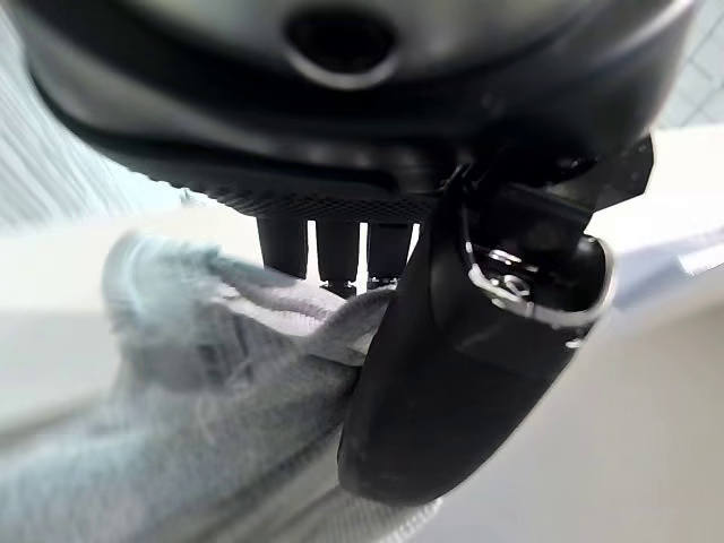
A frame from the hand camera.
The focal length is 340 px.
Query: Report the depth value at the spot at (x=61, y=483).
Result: 12.7 cm.
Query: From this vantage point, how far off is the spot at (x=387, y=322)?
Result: 7.4 cm.
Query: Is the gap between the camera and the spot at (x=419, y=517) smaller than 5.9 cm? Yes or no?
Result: No.
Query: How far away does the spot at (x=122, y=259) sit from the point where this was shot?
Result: 16.0 cm.
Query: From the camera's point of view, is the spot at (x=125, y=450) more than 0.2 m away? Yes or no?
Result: No.
